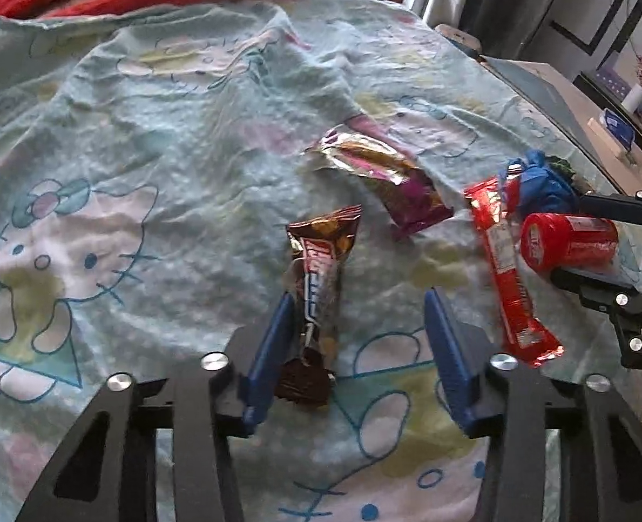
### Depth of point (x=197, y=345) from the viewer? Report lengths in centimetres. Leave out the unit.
11.6

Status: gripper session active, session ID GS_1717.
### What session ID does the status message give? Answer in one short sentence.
The session ID is GS_1717.

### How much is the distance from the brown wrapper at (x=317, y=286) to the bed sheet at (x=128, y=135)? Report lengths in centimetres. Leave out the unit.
13.8

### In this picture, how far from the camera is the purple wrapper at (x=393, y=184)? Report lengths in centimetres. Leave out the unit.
14.5

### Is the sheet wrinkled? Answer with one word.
Yes

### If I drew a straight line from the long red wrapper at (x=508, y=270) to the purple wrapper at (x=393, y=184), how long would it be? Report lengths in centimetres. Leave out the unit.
7.1

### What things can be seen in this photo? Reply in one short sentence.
There are three shiny snack wrappers, a small red cylindrical container and a crumpled blue item on a cartoon-print sheet, with gripper jaws in front.

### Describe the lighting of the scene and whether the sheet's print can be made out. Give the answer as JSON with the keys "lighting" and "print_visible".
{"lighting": "soft and fairly dim", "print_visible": true}

